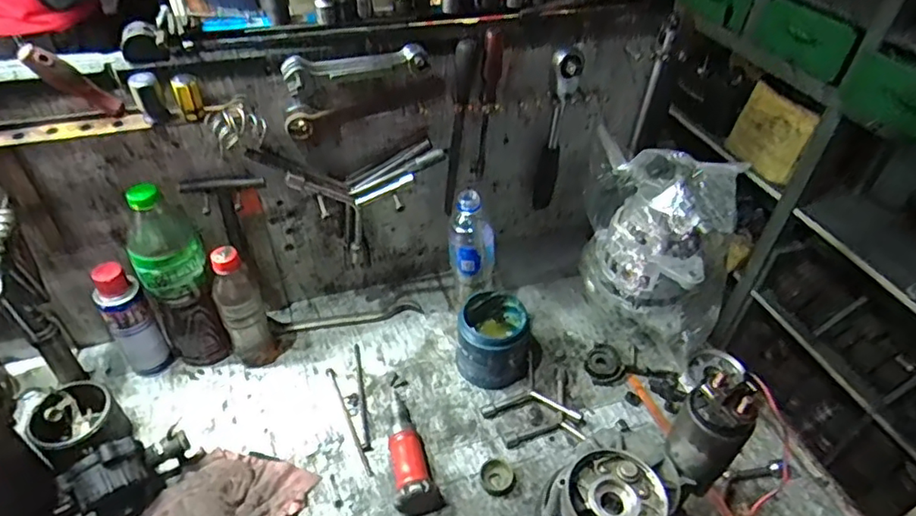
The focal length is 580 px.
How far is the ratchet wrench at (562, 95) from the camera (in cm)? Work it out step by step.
Edges: (570, 47), (544, 208)
True size across the line of sight ~ 22.7 cm
Size in pixels = sqrt((570 - 544)**2 + (208 - 47)**2) = 163 px
Distance from the camera = focal length * true size / size in pixels = 580 * 22.7 / 163 = 80.8 cm
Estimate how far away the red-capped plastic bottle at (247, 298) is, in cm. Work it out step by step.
Edges: (218, 247), (263, 366)
True size across the line of sight ~ 16.5 cm
Size in pixels = sqrt((263 - 218)**2 + (366 - 247)**2) = 127 px
Distance from the camera = focal length * true size / size in pixels = 580 * 16.5 / 127 = 75.4 cm
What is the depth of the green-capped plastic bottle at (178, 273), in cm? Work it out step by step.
Edges: (144, 181), (206, 366)
True size across the line of sight ~ 24.3 cm
Size in pixels = sqrt((206 - 144)**2 + (366 - 181)**2) = 195 px
Distance from the camera = focal length * true size / size in pixels = 580 * 24.3 / 195 = 72.3 cm
